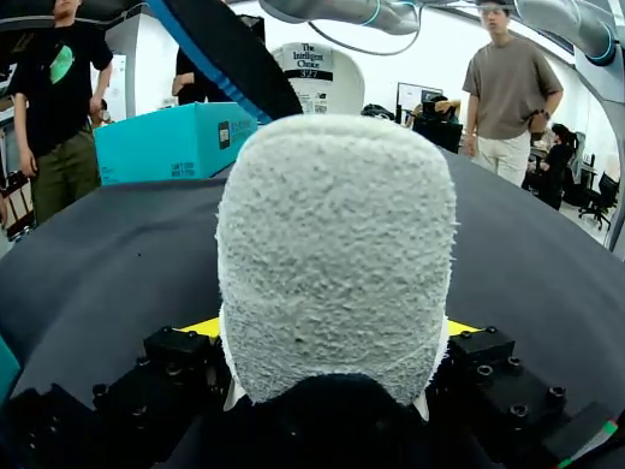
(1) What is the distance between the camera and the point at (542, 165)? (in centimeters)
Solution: ~192.3 cm.
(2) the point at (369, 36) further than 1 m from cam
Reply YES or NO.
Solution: YES.
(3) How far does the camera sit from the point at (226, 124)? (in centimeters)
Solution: ~48.3 cm.
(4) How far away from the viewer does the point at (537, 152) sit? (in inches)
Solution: ~80.6 in.
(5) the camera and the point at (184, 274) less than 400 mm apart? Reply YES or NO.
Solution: YES.
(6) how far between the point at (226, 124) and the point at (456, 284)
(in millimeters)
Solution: ~508 mm.
